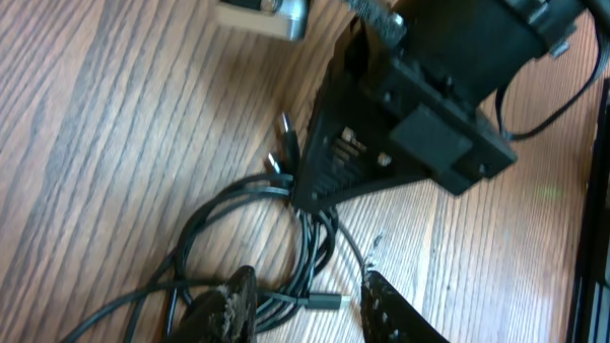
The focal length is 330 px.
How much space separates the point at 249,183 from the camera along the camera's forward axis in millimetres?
225

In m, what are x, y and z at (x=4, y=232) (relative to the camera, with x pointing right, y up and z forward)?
(-0.160, -0.033, 0.178)

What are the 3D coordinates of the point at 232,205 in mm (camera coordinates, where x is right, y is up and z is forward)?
(-48, -23, 222)

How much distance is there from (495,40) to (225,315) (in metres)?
0.12

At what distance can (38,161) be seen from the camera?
0.610ft

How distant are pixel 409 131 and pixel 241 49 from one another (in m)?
0.16

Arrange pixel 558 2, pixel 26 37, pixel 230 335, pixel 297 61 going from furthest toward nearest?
pixel 297 61 > pixel 26 37 > pixel 558 2 > pixel 230 335

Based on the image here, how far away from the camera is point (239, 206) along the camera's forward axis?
223mm

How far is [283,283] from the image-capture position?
0.23 metres

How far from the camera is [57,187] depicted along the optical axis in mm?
188

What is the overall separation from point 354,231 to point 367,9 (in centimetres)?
17.5

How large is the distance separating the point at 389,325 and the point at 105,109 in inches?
8.03

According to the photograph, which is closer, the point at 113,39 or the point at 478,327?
the point at 113,39

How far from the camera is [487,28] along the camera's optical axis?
0.367 feet

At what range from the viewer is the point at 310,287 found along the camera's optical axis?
231 mm

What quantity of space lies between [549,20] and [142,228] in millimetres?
222

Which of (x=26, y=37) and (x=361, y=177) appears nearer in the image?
(x=361, y=177)

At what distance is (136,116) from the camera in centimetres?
20.6

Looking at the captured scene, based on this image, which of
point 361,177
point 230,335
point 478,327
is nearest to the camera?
point 230,335

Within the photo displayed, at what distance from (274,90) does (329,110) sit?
0.11 m

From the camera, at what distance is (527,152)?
0.33 meters

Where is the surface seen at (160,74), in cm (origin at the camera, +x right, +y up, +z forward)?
(-9.3, 6.2, 21.3)

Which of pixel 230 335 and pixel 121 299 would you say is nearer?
pixel 230 335
